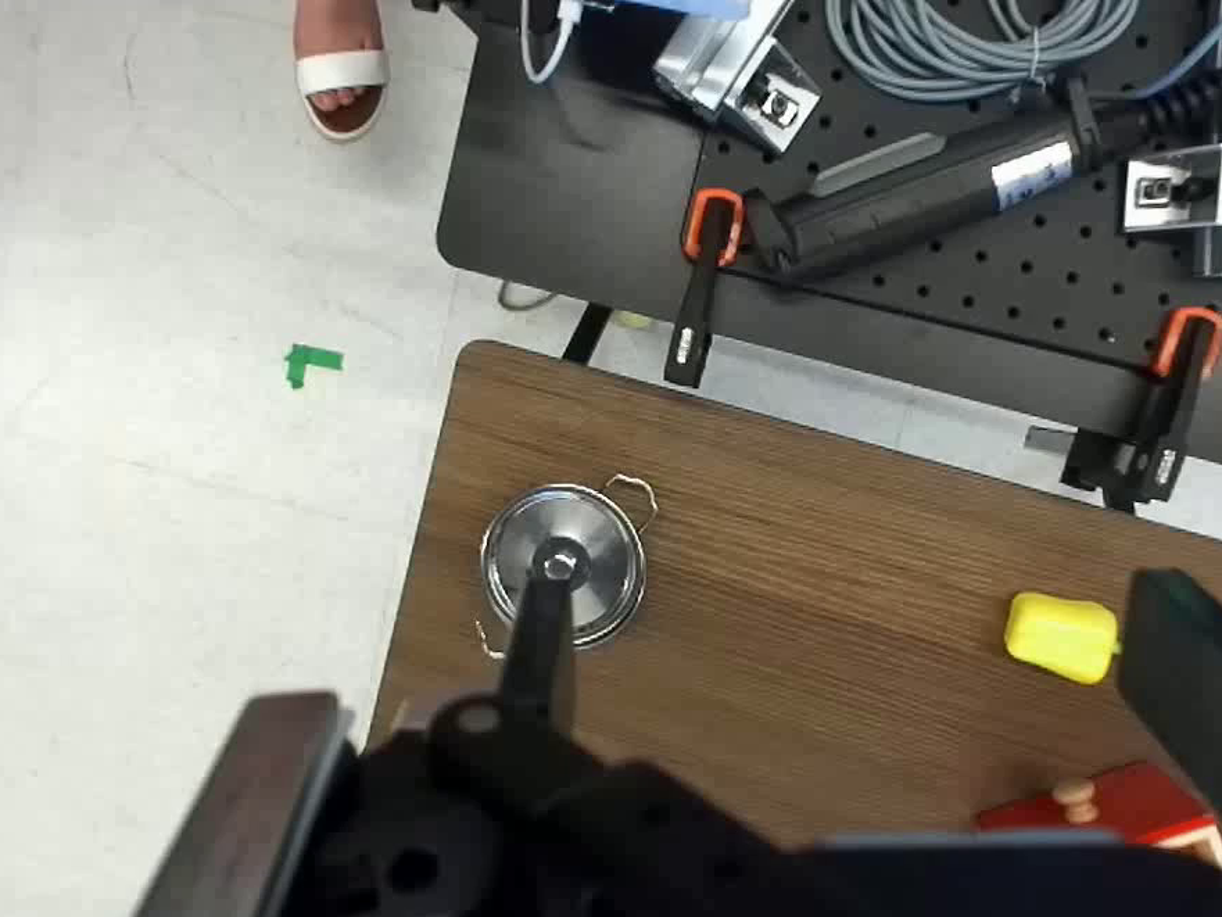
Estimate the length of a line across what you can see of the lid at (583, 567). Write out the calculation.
Actual span ≈ 10.6 cm
Edge pixels: (484, 534), (642, 587)
Apparent span = √((642 - 484)² + (587 - 534)²) = 167 px
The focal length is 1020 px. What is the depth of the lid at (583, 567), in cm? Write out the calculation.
Depth = focal length × actual span / apparent span = 1020 × 10.6 / 167 = 64.7 cm
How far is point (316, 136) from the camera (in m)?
1.366
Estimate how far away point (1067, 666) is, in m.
0.613
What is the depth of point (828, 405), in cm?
136.2
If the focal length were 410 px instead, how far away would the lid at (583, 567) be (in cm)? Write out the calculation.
Depth = focal length × actual span / apparent span = 410 × 10.6 / 167 = 26.0 cm
